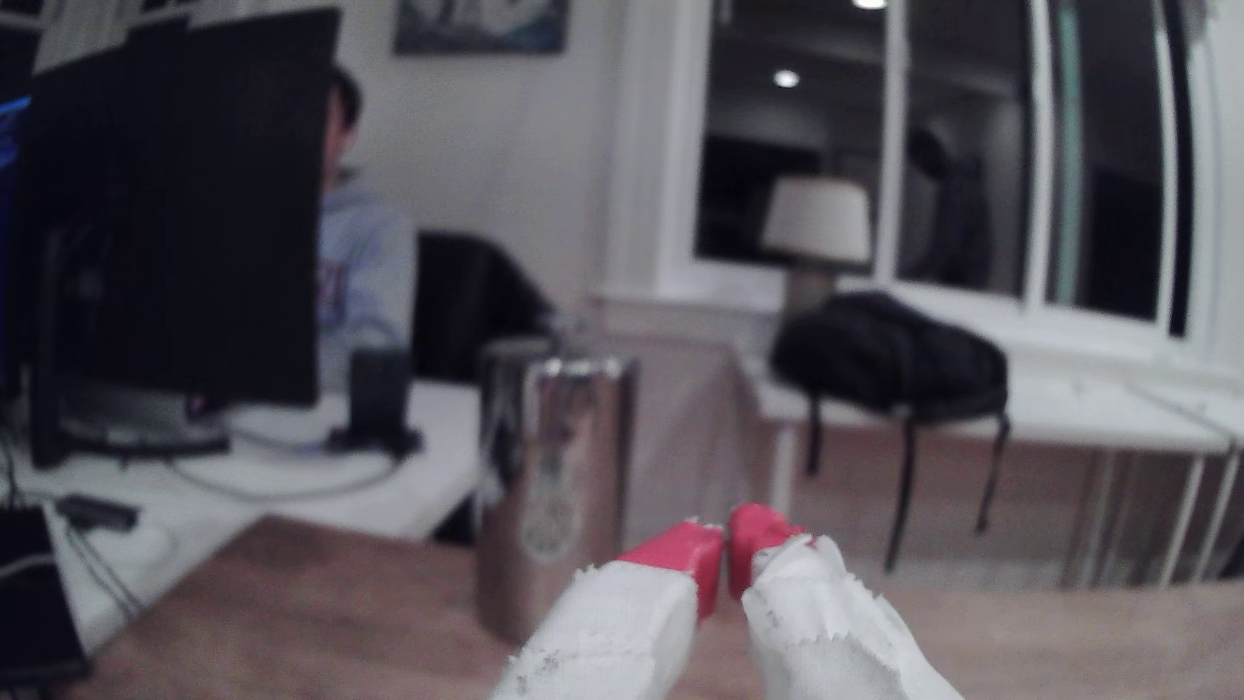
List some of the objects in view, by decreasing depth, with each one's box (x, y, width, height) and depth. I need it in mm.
1. black office chair: [411, 231, 144, 315], 1504 mm
2. table lamp: [762, 176, 109, 142], 1329 mm
3. black computer monitor: [14, 10, 326, 394], 565 mm
4. white desk: [17, 382, 462, 270], 525 mm
5. small black box: [56, 495, 83, 37], 485 mm
6. shiny metal canister: [475, 338, 163, 305], 415 mm

